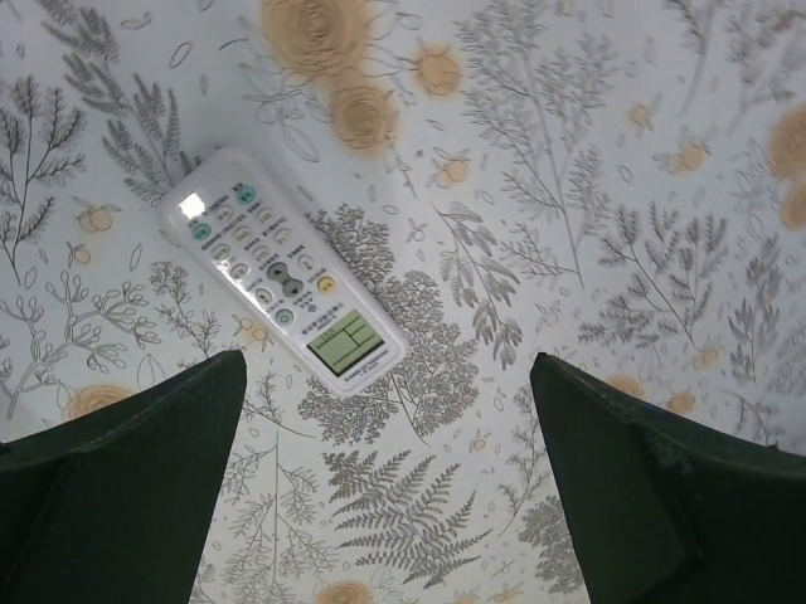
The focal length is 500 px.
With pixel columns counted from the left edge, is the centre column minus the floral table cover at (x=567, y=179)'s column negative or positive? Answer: negative
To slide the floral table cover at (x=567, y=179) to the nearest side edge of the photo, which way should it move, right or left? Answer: right
